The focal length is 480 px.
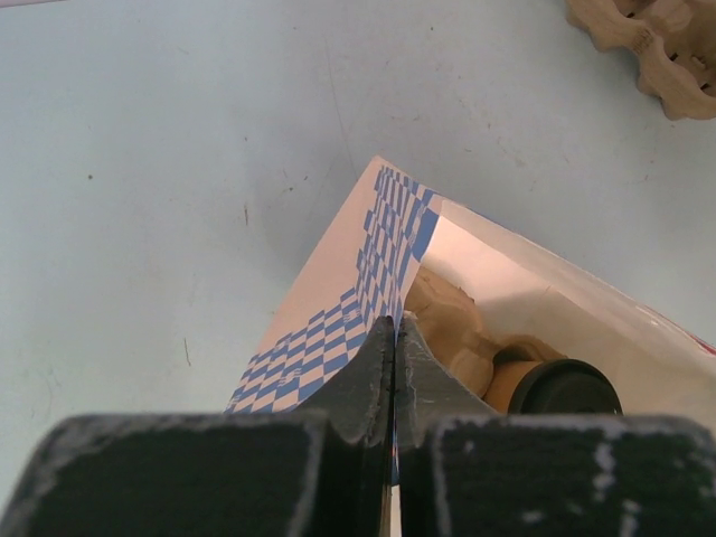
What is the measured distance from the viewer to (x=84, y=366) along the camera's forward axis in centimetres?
45.3

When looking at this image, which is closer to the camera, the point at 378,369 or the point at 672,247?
the point at 378,369

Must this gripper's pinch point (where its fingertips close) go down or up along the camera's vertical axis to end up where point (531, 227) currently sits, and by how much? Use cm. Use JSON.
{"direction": "up", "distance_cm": 6.0}

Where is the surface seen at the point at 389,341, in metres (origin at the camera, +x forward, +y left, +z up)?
(0.121, -0.008, -0.018)

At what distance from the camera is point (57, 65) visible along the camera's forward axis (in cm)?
51.4

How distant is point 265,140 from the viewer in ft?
1.622

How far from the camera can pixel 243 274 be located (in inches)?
18.41

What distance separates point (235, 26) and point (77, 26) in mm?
160

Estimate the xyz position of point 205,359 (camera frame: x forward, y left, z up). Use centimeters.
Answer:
(45.2, 13.8, -8.3)

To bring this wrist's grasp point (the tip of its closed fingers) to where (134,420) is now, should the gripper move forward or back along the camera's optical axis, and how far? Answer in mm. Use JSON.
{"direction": "back", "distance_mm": 113}

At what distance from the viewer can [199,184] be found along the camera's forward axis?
0.486 m

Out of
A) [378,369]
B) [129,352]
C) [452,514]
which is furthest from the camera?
[129,352]

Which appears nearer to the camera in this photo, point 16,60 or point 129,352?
point 129,352

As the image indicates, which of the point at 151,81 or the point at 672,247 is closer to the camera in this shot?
the point at 672,247

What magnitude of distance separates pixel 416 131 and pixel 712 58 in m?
0.318

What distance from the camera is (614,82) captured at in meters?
0.504

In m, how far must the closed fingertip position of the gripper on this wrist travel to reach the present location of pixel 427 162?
0.366

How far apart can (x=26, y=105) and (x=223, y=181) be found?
0.212 m

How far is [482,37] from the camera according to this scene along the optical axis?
1.693 feet

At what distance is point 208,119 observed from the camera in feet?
1.641

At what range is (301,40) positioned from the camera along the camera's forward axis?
1.696 ft

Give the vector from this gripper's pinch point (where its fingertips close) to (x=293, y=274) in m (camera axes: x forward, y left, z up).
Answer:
(0.318, 0.072, 0.012)

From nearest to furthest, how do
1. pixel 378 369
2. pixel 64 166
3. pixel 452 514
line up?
pixel 452 514, pixel 378 369, pixel 64 166

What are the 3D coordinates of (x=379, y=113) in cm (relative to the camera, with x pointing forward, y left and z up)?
(49.9, -2.4, 16.1)

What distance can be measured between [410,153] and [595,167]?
7.74 inches

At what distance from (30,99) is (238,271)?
0.276m
